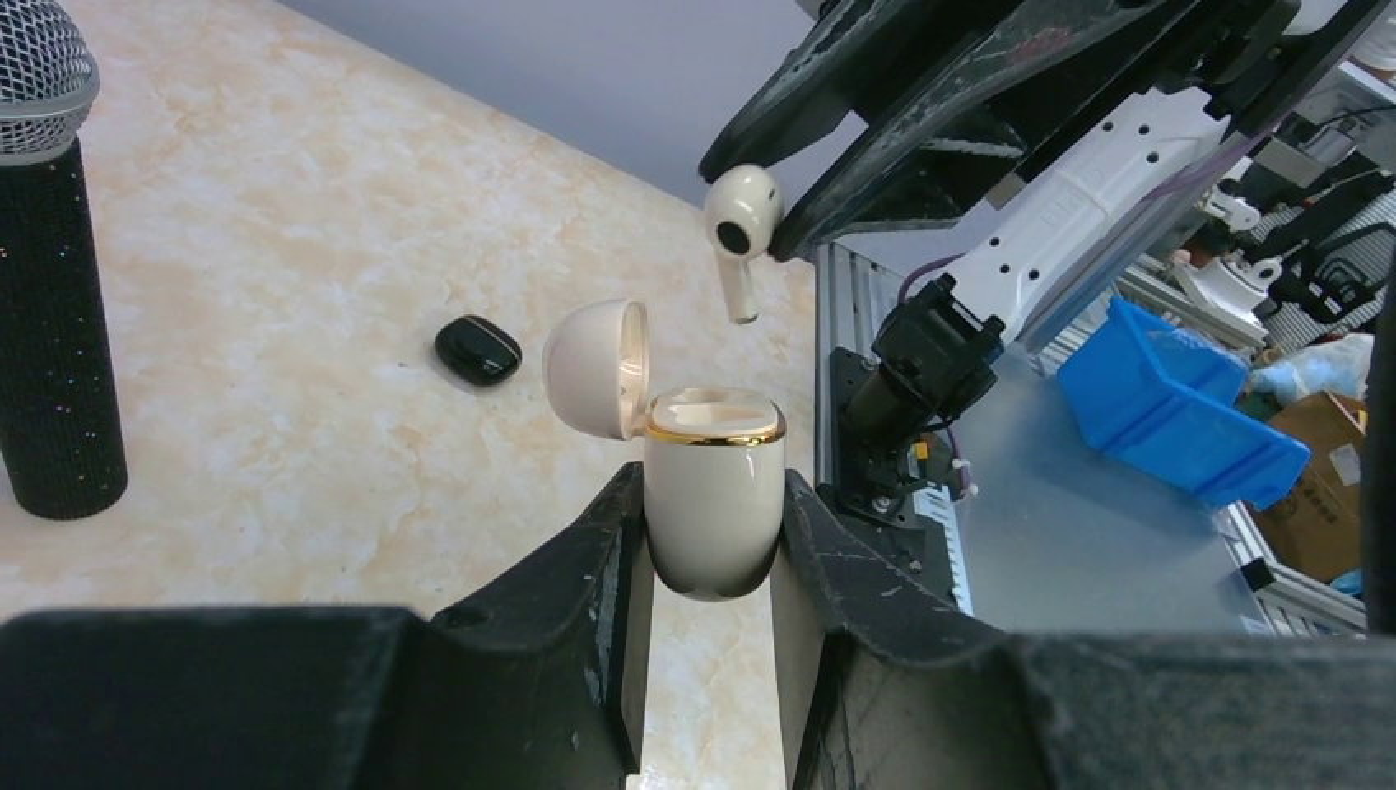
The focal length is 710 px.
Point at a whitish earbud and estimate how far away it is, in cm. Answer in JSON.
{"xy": [743, 206], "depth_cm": 12.6}
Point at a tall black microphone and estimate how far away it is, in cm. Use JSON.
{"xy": [60, 418], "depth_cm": 27.6}
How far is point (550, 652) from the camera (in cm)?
5.6
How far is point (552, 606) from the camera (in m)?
0.078
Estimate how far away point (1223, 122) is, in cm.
45.0
